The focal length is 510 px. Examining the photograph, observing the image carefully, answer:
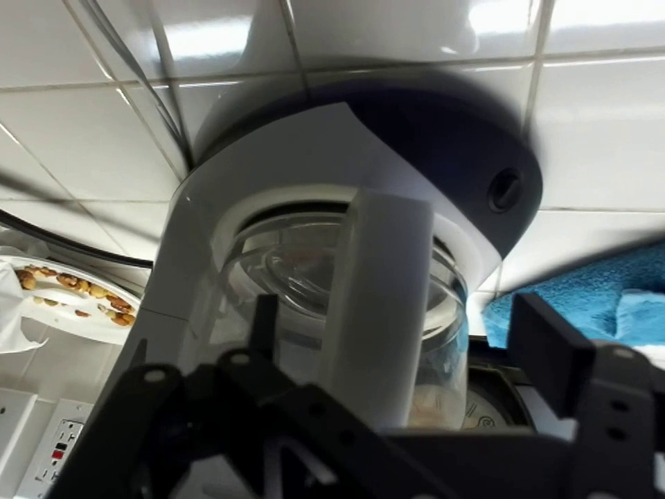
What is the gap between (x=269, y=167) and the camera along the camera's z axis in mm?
262

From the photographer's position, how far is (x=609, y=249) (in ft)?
1.13

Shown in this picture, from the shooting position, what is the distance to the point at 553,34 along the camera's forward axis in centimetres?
21.9

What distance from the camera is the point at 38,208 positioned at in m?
0.43

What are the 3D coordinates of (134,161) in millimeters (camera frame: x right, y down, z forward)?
(-138, -61, 348)

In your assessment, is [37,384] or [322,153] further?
[37,384]

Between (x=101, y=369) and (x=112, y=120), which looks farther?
(x=101, y=369)

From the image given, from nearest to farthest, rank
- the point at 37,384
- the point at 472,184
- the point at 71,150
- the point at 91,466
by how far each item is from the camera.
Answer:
1. the point at 91,466
2. the point at 472,184
3. the point at 71,150
4. the point at 37,384

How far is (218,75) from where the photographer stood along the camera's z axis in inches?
10.52

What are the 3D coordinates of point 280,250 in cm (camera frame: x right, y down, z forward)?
(-2.7, 0.1, 26.2)

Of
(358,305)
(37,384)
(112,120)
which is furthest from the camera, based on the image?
(37,384)

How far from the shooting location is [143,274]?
0.52 m

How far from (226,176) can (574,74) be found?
0.574 feet

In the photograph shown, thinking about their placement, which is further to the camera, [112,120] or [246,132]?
[112,120]

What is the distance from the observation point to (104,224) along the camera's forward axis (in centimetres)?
43.4

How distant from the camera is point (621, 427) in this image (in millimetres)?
91

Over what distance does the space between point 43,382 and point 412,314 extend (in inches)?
24.57

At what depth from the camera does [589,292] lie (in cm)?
34.9

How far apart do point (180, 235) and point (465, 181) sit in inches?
6.63

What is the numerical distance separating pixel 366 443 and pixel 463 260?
0.722 feet

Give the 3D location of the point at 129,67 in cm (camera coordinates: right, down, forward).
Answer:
(-11.1, -10.0, 27.3)

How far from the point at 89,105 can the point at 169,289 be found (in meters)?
0.12

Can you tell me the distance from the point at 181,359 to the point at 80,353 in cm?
44.8
